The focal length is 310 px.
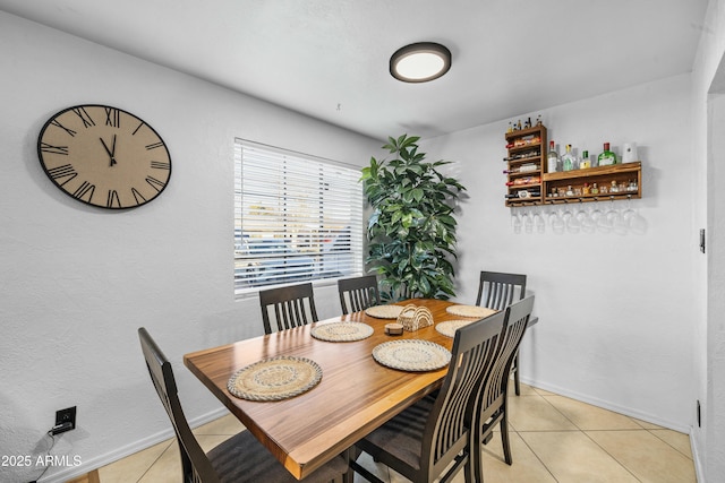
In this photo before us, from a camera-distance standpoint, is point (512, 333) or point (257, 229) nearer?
point (512, 333)

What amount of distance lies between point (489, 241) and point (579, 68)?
1.56m

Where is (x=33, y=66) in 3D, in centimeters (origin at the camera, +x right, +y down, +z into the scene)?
(-175, -93, 165)

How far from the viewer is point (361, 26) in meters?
1.69

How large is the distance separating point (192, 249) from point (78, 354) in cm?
84

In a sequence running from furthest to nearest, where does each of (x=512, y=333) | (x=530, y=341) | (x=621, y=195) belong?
(x=530, y=341) → (x=621, y=195) → (x=512, y=333)

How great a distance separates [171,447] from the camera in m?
2.02

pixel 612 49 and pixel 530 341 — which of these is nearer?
pixel 612 49

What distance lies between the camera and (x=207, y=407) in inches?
90.9

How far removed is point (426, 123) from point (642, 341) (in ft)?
8.33

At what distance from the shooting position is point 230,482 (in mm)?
1100

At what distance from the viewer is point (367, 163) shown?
11.7 feet

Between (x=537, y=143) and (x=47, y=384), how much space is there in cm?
372

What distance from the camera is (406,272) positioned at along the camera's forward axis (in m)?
3.12

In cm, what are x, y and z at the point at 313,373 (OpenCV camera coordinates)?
(-20, 55, 129)

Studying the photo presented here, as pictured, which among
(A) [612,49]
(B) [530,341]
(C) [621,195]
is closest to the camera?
(A) [612,49]

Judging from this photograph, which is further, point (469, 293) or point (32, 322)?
point (469, 293)

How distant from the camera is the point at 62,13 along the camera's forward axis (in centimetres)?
159

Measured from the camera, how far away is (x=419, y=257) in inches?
120

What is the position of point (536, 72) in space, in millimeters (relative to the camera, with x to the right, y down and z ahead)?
(1206, -1171, 2160)

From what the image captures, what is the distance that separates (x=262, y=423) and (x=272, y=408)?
0.08m

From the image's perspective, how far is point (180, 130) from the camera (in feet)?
7.11

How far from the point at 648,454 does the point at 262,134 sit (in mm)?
3510
